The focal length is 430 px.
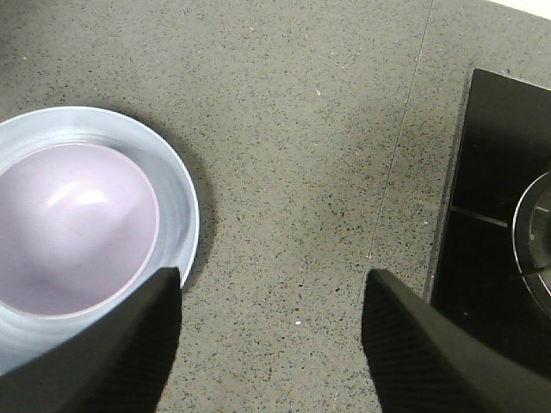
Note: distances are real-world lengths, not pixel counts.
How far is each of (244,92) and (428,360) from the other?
1.290 feet

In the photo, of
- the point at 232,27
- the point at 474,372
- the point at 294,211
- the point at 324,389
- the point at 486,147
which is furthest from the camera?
the point at 232,27

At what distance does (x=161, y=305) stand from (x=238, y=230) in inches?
11.43

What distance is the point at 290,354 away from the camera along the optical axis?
1.148 feet

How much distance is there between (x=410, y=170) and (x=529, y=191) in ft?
0.366

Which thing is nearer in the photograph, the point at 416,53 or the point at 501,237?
the point at 501,237

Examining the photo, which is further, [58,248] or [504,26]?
[504,26]

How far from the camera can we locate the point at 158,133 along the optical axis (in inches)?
16.38

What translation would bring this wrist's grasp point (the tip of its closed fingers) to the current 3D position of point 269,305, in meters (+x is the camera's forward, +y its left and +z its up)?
(0.243, 0.006, -0.065)

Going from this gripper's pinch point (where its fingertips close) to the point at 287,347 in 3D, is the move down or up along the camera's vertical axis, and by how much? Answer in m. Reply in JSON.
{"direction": "down", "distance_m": 0.097}

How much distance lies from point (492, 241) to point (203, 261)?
0.867ft

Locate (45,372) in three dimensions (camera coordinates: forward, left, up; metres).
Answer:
(0.068, 0.036, -0.028)

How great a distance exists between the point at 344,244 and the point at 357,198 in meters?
0.048

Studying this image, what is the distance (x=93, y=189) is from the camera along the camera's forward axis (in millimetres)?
369

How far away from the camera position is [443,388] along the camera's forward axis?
7.1 cm

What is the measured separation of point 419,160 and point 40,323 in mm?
364

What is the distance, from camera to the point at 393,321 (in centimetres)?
9.6

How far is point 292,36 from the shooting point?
1.553ft

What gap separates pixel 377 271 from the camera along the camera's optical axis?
11.5 centimetres

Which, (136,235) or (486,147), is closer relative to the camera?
(136,235)

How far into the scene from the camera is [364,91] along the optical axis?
1.485 feet

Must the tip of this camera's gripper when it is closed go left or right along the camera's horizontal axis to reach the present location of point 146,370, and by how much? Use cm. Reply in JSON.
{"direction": "left", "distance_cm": 2.7}

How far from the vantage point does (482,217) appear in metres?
0.406

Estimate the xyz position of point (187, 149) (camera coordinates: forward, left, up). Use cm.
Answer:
(41.2, 8.6, 4.3)

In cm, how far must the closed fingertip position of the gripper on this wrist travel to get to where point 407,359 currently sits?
4.2

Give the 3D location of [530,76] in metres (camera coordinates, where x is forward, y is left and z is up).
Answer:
(0.476, -0.281, 0.130)

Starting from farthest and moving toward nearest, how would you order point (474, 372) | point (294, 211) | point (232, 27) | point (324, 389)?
point (232, 27), point (294, 211), point (324, 389), point (474, 372)
